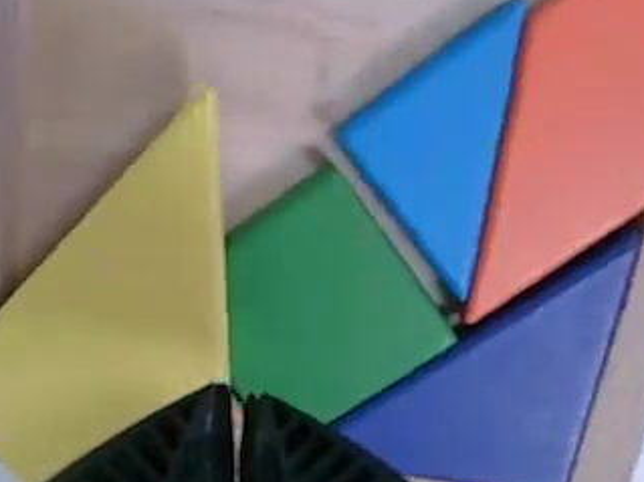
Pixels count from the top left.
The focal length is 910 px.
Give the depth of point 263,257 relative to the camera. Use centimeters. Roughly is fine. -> Point 263,257 sits 14cm from the camera.
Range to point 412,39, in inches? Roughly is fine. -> The camera is separated from point 412,39 by 6in.
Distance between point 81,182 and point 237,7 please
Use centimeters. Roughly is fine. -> As the crow flies, point 81,182 to point 237,7 is 4cm.
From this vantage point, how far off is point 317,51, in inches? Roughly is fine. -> In this image, the depth of point 317,51 is roughly 6in.
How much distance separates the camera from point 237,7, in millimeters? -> Point 237,7 is at a depth of 140mm.
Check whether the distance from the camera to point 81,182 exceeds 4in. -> Yes
